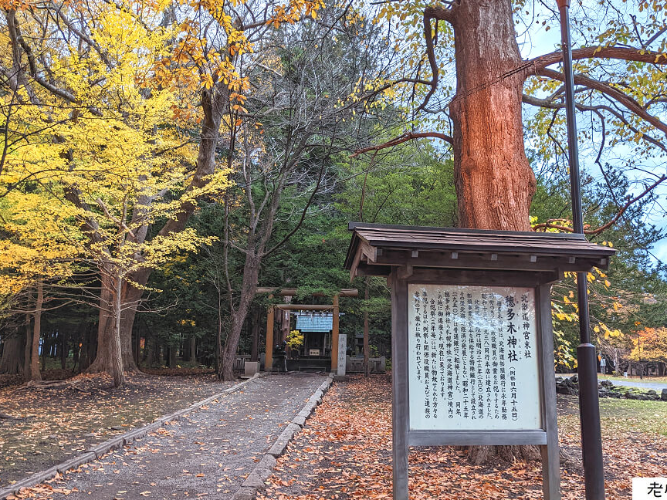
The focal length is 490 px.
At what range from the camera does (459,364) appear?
4084 mm

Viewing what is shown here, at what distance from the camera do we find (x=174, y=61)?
738cm

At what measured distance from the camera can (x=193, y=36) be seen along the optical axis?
7.07 m

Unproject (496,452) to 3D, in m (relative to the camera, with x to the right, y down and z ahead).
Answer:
(2.18, 2.70, 6.40)

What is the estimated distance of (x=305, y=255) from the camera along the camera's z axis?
2127 centimetres

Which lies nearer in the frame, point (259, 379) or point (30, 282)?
point (30, 282)

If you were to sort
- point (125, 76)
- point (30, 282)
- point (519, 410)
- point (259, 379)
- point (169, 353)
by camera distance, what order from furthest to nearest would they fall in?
point (169, 353)
point (259, 379)
point (30, 282)
point (125, 76)
point (519, 410)

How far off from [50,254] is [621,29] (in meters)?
13.8

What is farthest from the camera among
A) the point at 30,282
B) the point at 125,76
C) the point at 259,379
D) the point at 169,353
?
the point at 169,353

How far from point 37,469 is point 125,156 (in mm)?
8183

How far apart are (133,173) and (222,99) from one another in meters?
4.30

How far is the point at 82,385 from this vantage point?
14522 mm

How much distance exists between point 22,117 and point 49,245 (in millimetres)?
3463

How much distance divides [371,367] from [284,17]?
56.4 feet

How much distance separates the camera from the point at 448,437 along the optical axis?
386 cm

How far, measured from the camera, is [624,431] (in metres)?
10.1

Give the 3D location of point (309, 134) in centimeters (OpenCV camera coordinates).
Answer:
(-69, -341, 1455)

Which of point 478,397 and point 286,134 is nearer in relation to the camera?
point 478,397

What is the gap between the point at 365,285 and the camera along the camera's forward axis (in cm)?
1894

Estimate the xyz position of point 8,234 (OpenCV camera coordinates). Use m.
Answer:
(-10.69, -0.51, 16.22)

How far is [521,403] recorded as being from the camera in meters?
4.03

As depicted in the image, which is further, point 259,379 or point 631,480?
point 259,379

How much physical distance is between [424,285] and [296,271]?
663 inches
